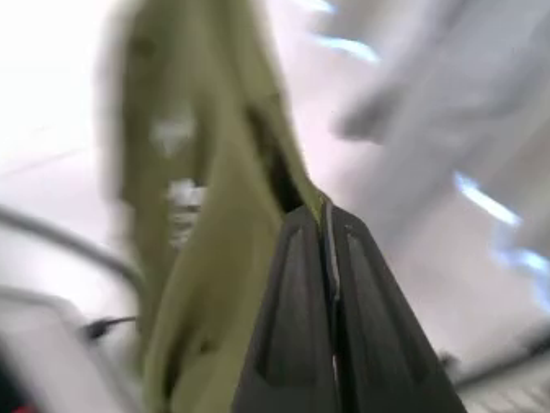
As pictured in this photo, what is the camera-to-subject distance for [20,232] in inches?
41.94

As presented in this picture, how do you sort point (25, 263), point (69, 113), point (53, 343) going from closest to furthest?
point (53, 343)
point (25, 263)
point (69, 113)

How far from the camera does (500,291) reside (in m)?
1.276

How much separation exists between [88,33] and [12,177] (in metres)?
0.476

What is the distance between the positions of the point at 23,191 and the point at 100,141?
206mm

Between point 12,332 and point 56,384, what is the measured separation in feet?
0.329

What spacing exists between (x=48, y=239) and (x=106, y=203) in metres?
0.142

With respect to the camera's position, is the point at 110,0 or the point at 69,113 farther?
the point at 110,0

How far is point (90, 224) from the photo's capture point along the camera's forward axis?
1112 millimetres

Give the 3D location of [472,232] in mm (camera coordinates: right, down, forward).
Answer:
(510, 68, 1357)

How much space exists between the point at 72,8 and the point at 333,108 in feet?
2.438

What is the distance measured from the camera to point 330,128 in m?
1.419

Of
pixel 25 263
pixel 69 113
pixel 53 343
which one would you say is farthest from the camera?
pixel 69 113

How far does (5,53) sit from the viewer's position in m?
1.292

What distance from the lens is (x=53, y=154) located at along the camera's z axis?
1.178 m

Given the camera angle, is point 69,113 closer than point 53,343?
No

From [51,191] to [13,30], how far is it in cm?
48.9

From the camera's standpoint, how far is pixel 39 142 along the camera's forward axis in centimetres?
118.5

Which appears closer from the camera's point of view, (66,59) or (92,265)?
(92,265)

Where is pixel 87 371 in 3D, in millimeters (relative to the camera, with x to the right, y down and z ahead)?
(-263, 231, 727)

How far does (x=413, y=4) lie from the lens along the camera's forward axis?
1398 mm

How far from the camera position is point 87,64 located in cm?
133.8

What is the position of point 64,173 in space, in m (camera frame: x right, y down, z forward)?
(-0.461, -0.071, 1.160)
